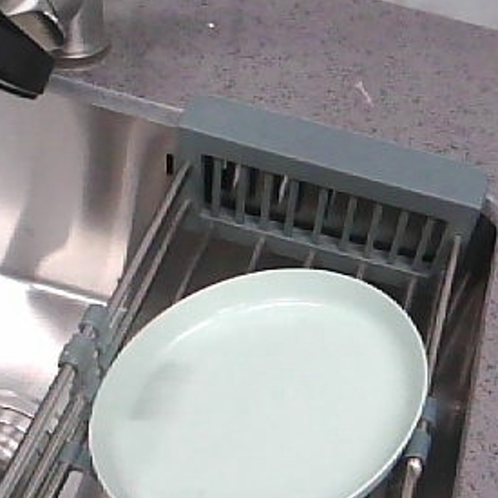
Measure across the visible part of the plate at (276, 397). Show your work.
Actual span ≈ 17.9 cm
Endpoints: (95, 464), (423, 343)
Apparent span = √((423 − 95)² + (464 − 343)²) = 350 px
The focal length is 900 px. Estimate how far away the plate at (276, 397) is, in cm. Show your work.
Distance from the camera = focal length × actual span / apparent span = 900 × 17.9 / 350 = 46.0 cm
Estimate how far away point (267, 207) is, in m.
0.581
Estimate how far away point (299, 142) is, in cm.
54.6
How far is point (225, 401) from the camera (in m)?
0.492
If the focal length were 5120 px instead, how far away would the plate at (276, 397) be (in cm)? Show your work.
Distance from the camera = focal length × actual span / apparent span = 5120 × 17.9 / 350 = 261.9 cm
